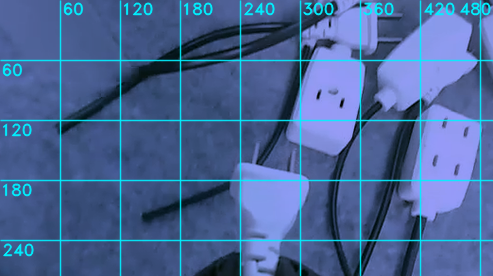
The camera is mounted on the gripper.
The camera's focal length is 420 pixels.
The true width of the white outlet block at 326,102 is 1.2 in.
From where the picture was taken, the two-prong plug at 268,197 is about 5.3 in away.
